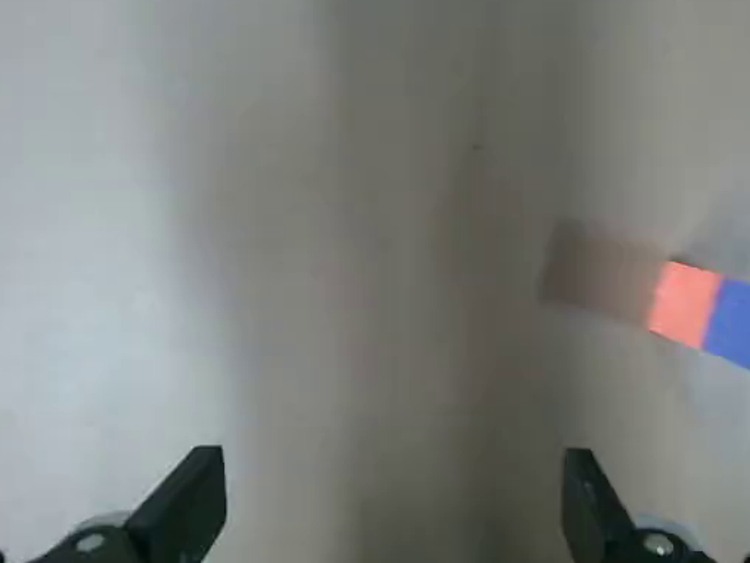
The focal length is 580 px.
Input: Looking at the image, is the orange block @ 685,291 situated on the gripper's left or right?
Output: right
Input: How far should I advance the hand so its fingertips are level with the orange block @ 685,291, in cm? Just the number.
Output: 32.5
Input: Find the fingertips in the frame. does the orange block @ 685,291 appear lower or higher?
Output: higher
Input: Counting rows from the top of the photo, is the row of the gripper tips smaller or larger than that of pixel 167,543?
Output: smaller
